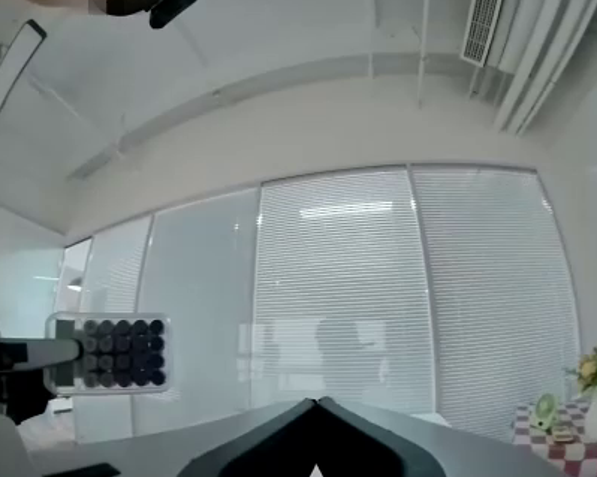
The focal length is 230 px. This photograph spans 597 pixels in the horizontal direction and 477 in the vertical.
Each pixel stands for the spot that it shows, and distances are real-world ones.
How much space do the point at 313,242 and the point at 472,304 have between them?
1009mm

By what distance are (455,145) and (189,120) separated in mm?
2578

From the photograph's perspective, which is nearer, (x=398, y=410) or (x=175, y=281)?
(x=398, y=410)

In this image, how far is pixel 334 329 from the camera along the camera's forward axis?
1.15m

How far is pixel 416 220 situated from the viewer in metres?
1.29

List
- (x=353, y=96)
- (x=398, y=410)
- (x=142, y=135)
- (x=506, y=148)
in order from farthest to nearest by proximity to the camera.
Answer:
1. (x=142, y=135)
2. (x=353, y=96)
3. (x=506, y=148)
4. (x=398, y=410)

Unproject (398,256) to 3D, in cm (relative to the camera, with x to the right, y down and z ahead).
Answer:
(58.0, 9.1, 123.2)

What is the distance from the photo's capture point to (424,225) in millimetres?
1269

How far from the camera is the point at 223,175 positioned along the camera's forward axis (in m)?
1.83

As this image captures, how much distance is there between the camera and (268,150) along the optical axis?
1.82 m

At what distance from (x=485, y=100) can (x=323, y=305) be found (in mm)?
2289

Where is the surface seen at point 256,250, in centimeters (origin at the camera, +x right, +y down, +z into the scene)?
(-27.3, 7.4, 148.0)

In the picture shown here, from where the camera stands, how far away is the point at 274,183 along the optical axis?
167.1 cm

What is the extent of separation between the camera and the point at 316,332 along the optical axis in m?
1.17

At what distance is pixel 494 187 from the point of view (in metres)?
1.25

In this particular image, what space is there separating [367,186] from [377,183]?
7.4 centimetres

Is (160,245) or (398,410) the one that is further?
(160,245)

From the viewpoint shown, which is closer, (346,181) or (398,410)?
(398,410)

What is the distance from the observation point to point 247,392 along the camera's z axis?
3.666 feet

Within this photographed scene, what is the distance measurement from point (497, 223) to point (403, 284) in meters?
0.78

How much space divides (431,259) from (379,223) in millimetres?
383

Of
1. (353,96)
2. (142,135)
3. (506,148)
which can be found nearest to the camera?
(506,148)

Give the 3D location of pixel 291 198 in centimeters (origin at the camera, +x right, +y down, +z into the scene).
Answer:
(-5.3, -27.8, 158.1)
